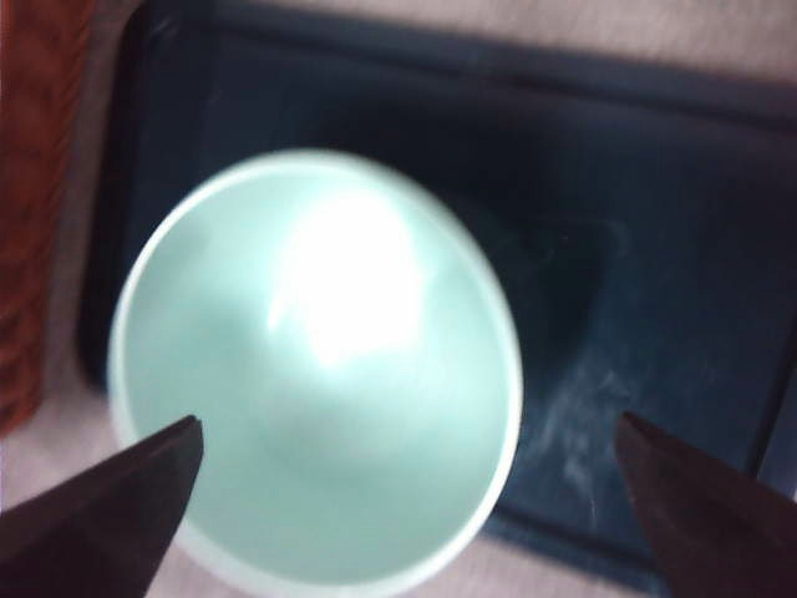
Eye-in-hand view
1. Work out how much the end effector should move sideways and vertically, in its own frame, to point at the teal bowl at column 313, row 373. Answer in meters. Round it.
It's 0.04m to the left and 0.03m down.
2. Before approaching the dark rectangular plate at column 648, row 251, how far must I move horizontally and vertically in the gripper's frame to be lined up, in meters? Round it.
You'd move 0.08m to the right and 0.02m up.
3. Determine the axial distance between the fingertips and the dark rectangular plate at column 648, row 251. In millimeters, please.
68mm ahead.
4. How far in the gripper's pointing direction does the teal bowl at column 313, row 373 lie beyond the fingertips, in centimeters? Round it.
8cm more.
